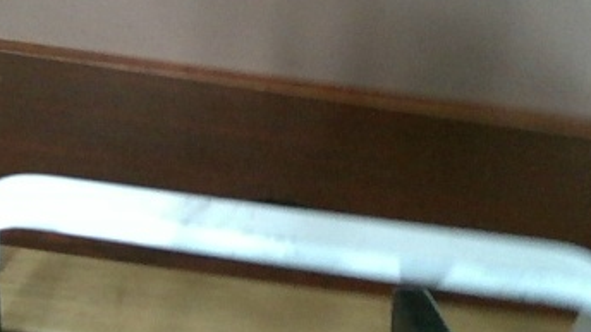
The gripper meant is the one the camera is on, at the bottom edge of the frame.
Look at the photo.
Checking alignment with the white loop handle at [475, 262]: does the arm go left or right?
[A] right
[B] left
A
